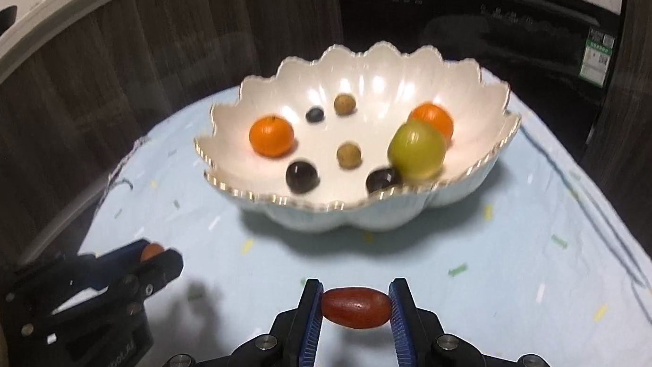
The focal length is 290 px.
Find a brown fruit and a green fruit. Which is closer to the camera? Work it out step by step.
Brown fruit: pixel (350, 306), depth ~ 10.9 cm
Green fruit: pixel (418, 146), depth ~ 21.3 cm
Compare the depths: 10.9 < 21.3
Closer: brown fruit
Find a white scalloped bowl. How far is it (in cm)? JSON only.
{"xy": [389, 82], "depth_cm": 33.1}
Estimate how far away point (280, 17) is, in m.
0.541
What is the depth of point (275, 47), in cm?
58.1
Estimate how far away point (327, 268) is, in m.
0.200
